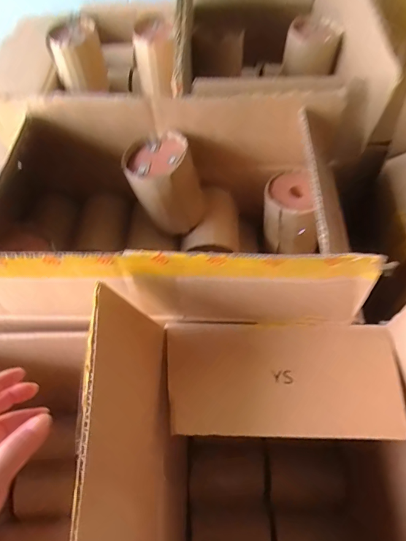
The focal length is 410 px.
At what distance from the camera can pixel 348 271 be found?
365 mm

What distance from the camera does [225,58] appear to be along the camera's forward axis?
681mm

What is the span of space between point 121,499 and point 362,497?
1.246 feet

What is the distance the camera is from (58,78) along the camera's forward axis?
0.744m

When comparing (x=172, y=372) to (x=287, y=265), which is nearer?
(x=287, y=265)

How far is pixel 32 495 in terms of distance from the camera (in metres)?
0.676

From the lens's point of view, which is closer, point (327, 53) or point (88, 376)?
point (88, 376)

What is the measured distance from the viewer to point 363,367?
414 millimetres

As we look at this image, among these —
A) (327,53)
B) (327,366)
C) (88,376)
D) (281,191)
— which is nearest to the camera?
(88,376)

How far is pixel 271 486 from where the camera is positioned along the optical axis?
0.588 meters

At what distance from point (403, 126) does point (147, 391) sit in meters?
0.466

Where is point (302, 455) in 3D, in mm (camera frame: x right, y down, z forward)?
(145, 271, 598)

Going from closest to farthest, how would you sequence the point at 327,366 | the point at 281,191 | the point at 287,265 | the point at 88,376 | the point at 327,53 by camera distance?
the point at 88,376 → the point at 287,265 → the point at 327,366 → the point at 281,191 → the point at 327,53

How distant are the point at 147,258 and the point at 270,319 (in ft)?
0.555

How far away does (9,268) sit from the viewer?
381 millimetres

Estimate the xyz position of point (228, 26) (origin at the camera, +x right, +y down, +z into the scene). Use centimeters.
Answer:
(4.1, -39.2, 65.4)

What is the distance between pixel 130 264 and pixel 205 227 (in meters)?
0.224

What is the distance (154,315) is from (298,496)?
35.5 cm

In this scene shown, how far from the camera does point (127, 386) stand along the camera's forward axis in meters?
0.385

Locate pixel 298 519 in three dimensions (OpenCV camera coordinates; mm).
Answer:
(134, 348, 570)

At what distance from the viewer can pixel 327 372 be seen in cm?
41.1

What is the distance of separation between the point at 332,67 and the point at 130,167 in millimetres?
411
